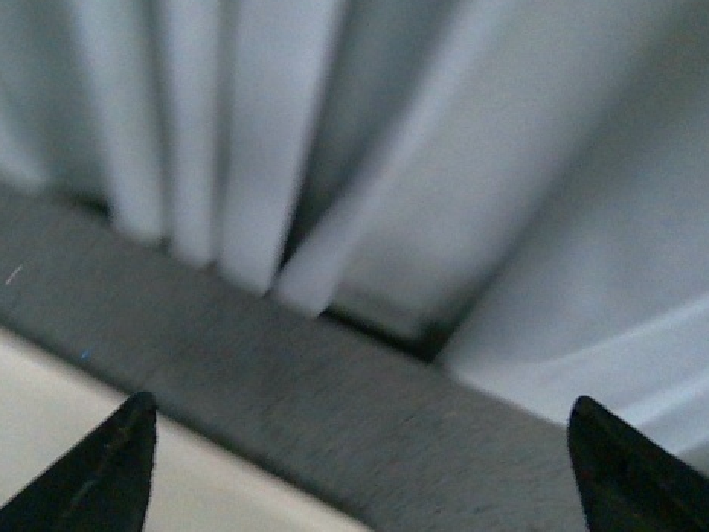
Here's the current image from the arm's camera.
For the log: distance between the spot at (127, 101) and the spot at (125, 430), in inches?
8.9 inches.
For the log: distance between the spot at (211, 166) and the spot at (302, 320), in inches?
3.9 inches.
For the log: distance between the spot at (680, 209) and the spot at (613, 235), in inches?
1.1 inches.
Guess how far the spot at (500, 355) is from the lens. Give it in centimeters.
31.5 centimeters.
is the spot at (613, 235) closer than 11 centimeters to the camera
No.
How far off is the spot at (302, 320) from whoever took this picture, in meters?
0.339 meters.
